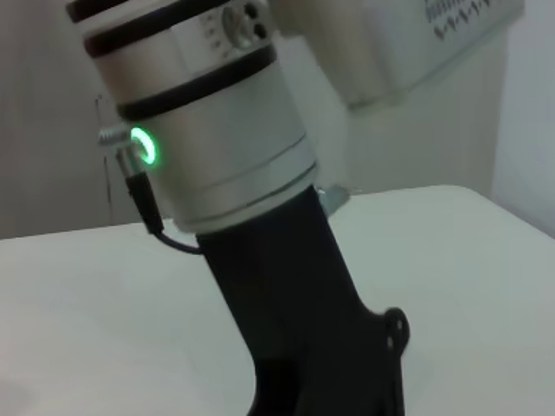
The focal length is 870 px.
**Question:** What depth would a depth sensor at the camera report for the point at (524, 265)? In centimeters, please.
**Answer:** About 70.5 centimetres from the camera.

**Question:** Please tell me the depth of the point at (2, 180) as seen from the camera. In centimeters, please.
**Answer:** Approximately 154.8 centimetres.

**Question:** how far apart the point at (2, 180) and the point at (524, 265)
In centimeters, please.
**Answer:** I get 108.4 centimetres.

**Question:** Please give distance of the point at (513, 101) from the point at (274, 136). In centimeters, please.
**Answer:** That's roughly 60.6 centimetres.

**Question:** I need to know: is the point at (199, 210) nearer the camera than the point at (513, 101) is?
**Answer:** yes

